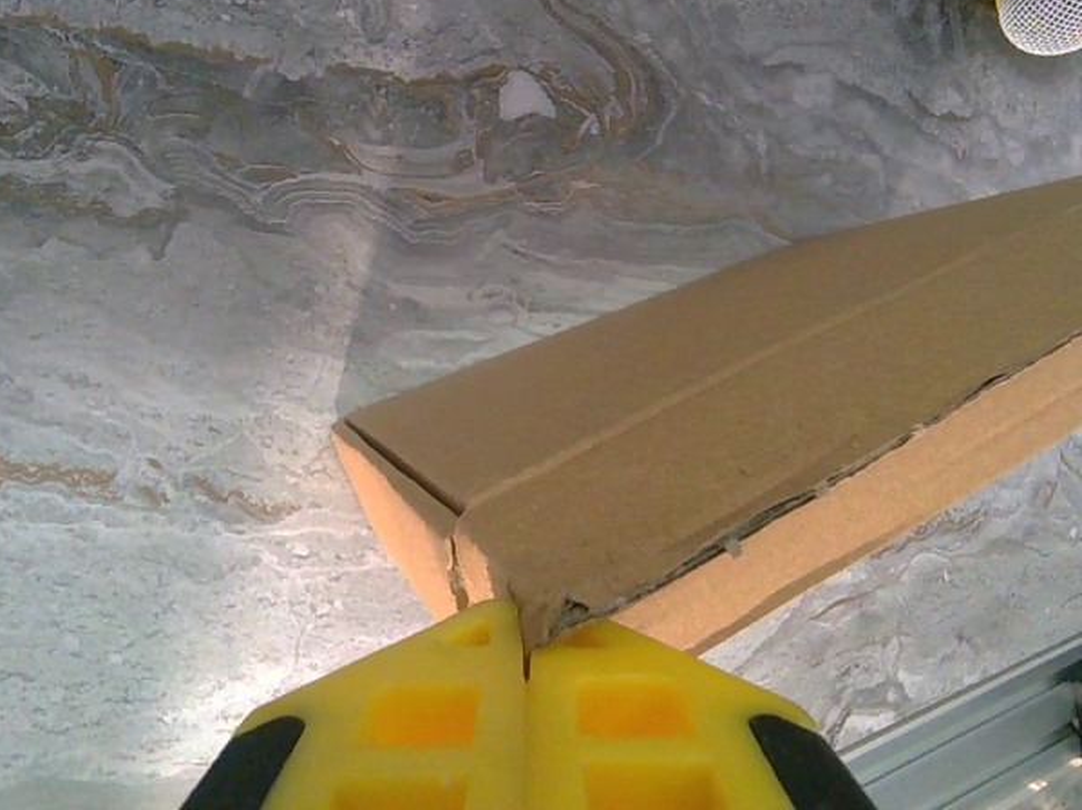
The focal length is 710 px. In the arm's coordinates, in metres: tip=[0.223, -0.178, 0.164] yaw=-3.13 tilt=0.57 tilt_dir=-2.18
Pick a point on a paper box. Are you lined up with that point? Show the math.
Paper box: pixel (739, 413)
Going straight down, the gripper lands at: (467, 592)
Gap right in the picture: about 0.045 m
Gap up in the picture: about 0.028 m
Picture right, in the arm's axes = (cos(yaw), sin(yaw)) = (cos(-3.13), sin(-3.13)) = (-1.000, -0.012)
Picture up, in the arm's axes = (-sin(yaw), cos(yaw)) = (0.012, -1.000)
Move = gap right * picture right + gap up * picture up = 0.045 * (-1.000, -0.012) + 0.028 * (0.012, -1.000) = (-0.045, -0.029) m
Target = tip + move = (0.223, -0.178) + (-0.045, -0.029) = (0.178, -0.207) m
Distance to move = sqrt((-0.045)^2 + (-0.029)^2) = 0.054 m
Lined up (within 0.02 m)? 0.054 >= 0.02, so no
